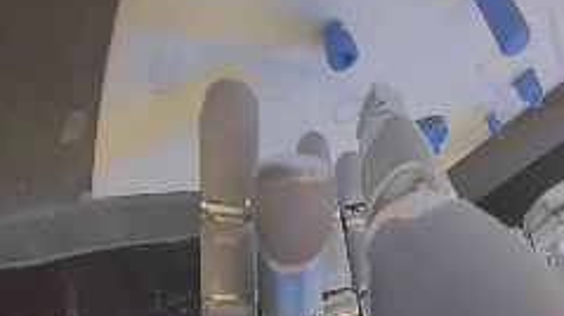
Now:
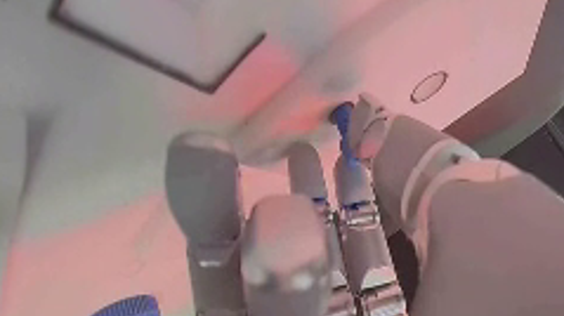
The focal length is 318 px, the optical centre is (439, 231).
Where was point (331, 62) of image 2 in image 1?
out of view
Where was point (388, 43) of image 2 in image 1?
out of view
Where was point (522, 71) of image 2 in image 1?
out of view
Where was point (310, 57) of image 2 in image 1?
out of view
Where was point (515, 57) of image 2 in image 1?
out of view
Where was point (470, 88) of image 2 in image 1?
out of view
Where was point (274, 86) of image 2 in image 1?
out of view
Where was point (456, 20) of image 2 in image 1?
out of view
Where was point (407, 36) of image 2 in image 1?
out of view
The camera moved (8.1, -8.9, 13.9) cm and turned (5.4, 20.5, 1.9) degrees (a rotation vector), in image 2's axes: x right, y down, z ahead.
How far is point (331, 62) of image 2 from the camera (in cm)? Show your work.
Match in image 1: out of view, so can't triangulate
Estimated depth ≈ 10.4 cm
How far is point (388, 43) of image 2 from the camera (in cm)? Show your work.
Match in image 1: out of view, so can't triangulate
Estimated depth ≈ 11.6 cm
